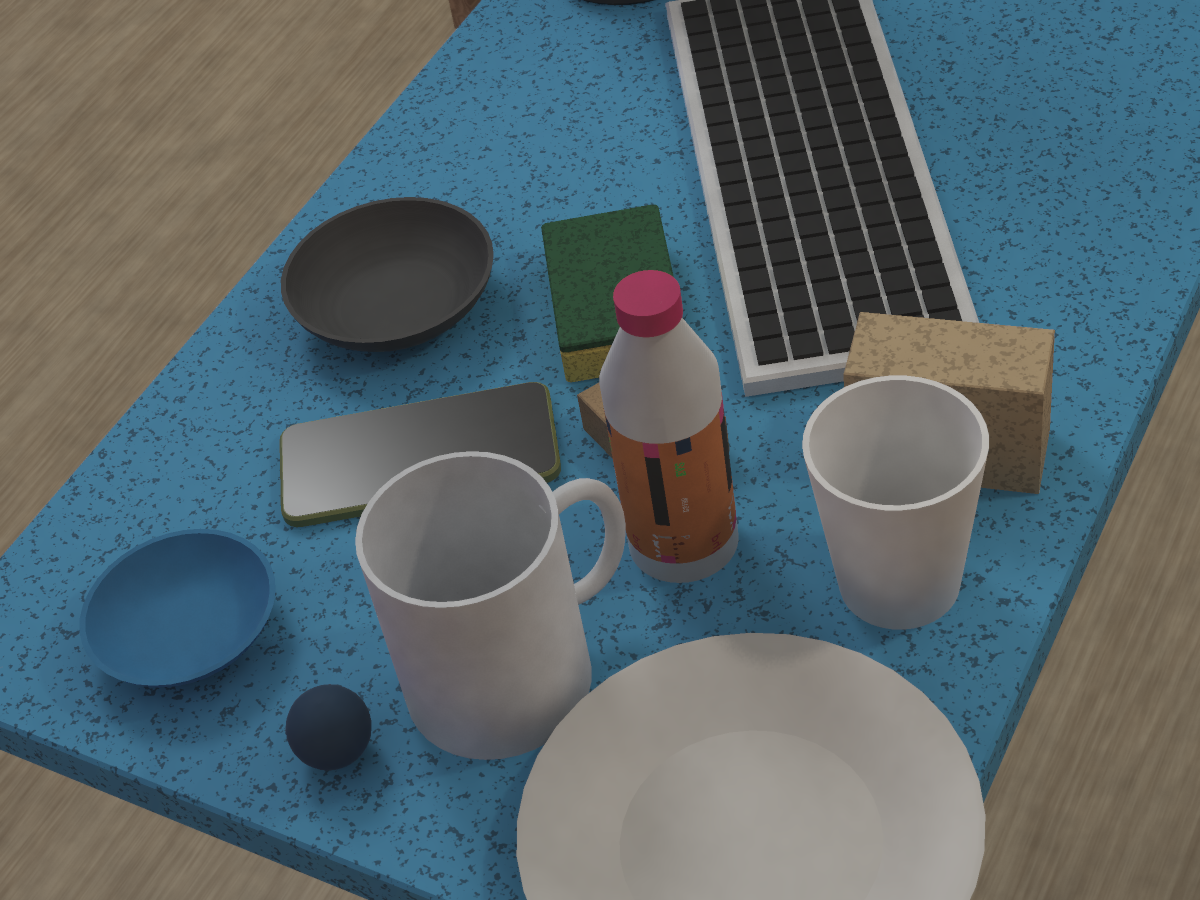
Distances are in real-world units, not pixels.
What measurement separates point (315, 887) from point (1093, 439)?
1046mm

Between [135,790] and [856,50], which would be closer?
[135,790]

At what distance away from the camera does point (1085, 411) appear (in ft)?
3.433

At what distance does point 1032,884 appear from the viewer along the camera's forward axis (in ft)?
5.774

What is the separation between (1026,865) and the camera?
5.818ft

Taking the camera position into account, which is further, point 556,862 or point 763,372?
point 763,372

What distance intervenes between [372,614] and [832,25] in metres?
0.507

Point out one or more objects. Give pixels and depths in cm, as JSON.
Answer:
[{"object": "mug", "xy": [502, 638], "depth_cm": 88.3}, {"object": "sponge", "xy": [593, 277], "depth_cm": 112.1}]

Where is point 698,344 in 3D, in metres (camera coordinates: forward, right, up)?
(0.921, 0.045, 0.048)

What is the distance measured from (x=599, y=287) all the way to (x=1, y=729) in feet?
1.280

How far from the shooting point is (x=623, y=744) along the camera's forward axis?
0.928 meters

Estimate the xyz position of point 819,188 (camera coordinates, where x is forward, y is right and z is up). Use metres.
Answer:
(1.172, 0.127, 0.151)

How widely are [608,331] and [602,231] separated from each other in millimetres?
83

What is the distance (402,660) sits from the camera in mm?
911

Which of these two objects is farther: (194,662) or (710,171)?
(710,171)

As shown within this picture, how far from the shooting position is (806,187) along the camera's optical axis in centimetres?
117.0

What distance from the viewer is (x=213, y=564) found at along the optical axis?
103.7cm

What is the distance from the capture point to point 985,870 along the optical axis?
5.824 ft
